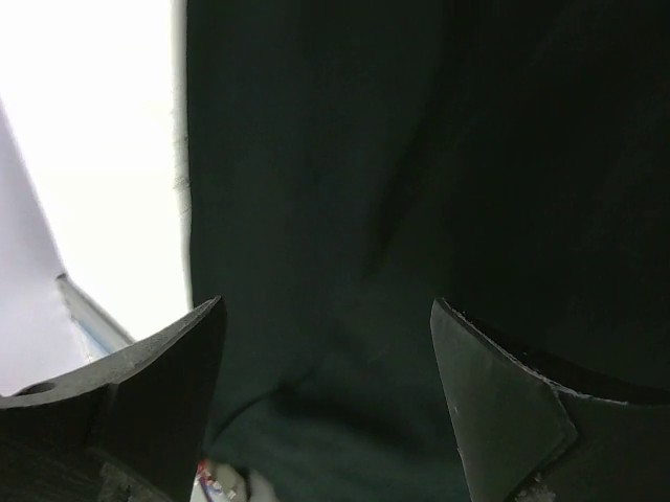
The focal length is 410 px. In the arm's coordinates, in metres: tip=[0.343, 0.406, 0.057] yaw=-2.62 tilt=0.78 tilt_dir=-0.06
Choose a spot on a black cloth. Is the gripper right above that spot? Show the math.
Black cloth: at (396, 156)
Going straight down, the gripper lands at: (381, 271)
Error right in the picture: about 0.006 m
Error up in the picture: about 0.050 m
Picture right, in the arm's axes = (cos(yaw), sin(yaw)) = (cos(-2.62), sin(-2.62)) = (-0.867, -0.498)
Picture up, in the arm's axes = (-sin(yaw), cos(yaw)) = (0.498, -0.867)
Move = error right * picture right + error up * picture up = 0.006 * (-0.867, -0.498) + 0.050 * (0.498, -0.867) = (0.020, -0.046) m
Goal = tip + move = (0.343, 0.406) + (0.020, -0.046) = (0.363, 0.360) m
Distance to move = sqrt(0.020^2 + (-0.046)^2) = 0.050 m
Lined up (within 0.02 m)? 0.050 >= 0.02, so no
